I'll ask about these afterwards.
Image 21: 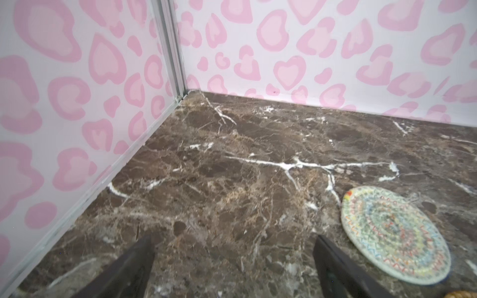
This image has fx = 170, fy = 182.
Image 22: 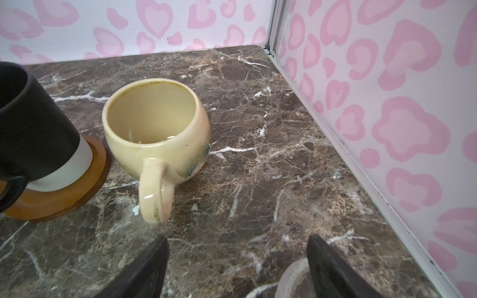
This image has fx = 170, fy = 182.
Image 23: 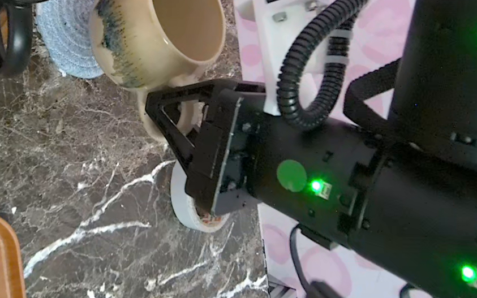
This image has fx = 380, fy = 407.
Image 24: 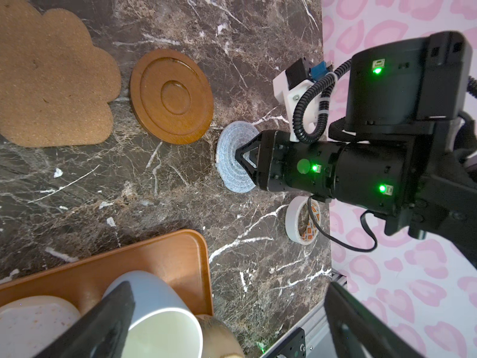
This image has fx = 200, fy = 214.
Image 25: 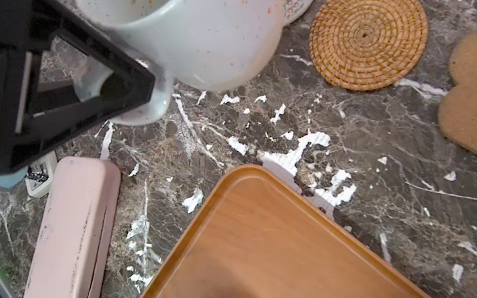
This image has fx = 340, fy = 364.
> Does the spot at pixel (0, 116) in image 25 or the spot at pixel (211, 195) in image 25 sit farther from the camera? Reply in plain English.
I'd go with the spot at pixel (211, 195) in image 25.
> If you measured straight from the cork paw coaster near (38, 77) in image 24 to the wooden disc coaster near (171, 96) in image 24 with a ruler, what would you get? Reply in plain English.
Looks like 0.125 m.
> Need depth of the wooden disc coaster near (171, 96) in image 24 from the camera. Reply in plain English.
0.250 m from the camera.
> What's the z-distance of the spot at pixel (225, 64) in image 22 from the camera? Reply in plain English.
0.381 m.
